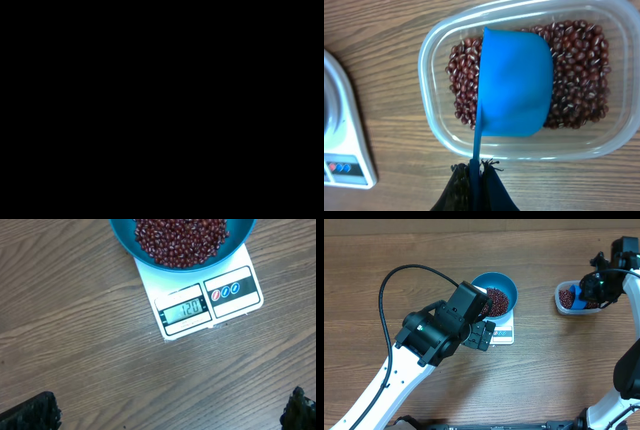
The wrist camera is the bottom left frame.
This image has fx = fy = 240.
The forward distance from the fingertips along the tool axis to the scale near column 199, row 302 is 244 mm.
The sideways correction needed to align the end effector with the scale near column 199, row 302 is 33 mm right.
